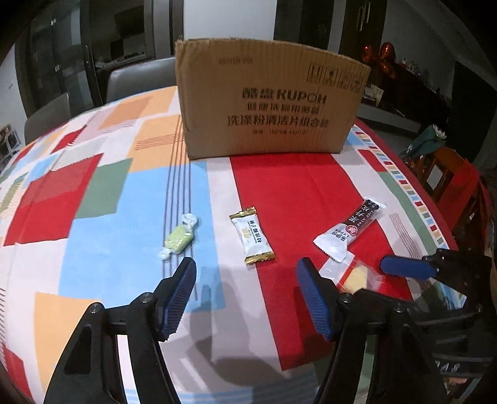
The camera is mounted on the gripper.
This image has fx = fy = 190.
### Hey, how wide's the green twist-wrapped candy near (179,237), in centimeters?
2.1

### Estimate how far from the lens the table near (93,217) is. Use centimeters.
17.4

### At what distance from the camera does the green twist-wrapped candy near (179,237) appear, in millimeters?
158

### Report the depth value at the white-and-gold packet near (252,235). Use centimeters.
16.4

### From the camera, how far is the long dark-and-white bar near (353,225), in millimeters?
167

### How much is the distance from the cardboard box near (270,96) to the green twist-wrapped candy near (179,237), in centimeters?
17.3

